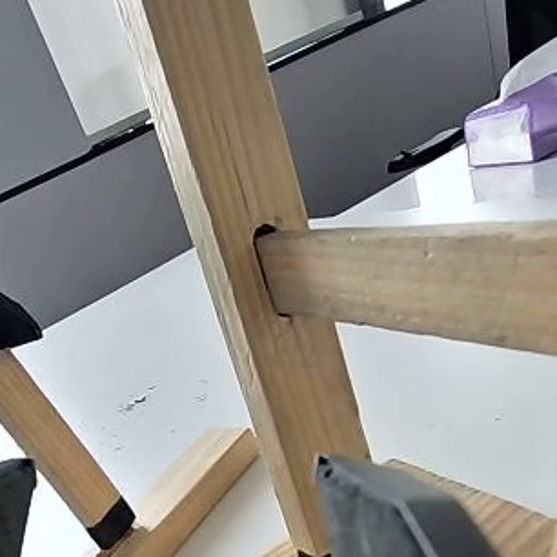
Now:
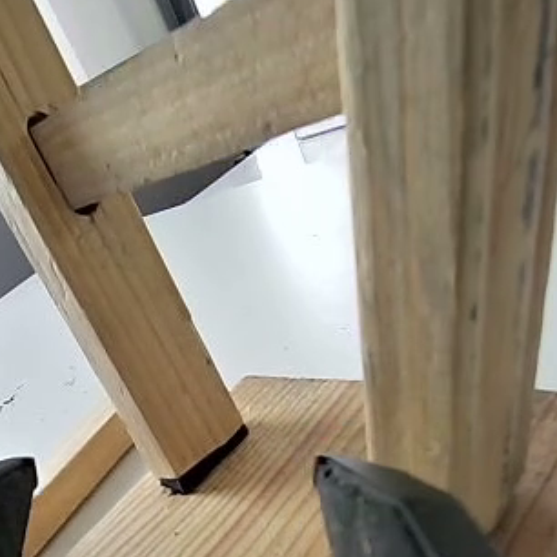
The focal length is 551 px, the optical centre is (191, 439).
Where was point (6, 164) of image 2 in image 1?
[229, 269]
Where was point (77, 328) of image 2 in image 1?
[254, 409]
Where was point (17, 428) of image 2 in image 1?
[147, 433]
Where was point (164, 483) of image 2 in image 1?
[302, 555]
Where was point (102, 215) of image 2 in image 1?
[301, 319]
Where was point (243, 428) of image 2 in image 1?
hidden
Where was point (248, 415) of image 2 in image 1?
hidden
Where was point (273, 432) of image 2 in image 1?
hidden
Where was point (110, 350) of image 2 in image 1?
[282, 437]
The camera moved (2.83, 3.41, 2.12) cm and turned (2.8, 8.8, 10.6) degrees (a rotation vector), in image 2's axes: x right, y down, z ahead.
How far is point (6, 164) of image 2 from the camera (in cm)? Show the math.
Same point in image 1: (229, 269)
Lens distortion: small
With the camera's turn undone = (229, 269) rotated by (-2.8, -8.8, -10.6) degrees = (115, 301)
Disparity in y = 301 - 164 = 137 px
Pixels from centre = 301 - 439 = -138 px
Depth = (focal length * move down - pixels from centre * move ahead) / disparity = (551 * 3.41 - (-138) * 2.12) / 137 = (1878.91 - (-292.56)) / 137 = 2171.47 / 137 = 15.9 cm
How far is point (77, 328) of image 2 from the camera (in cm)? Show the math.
Same point in image 1: (254, 409)
Lens distortion: small
With the camera's turn undone = (254, 409) rotated by (-2.8, -8.8, -10.6) degrees = (165, 433)
Disparity in y = 433 - 328 = 105 px
Pixels from centre = 433 - 439 = -6 px
Depth = (focal length * move down - pixels from centre * move ahead) / disparity = (551 * 3.41 - (-6) * 2.12) / 105 = (1878.91 - (-12.72)) / 105 = 1891.63 / 105 = 18.0 cm
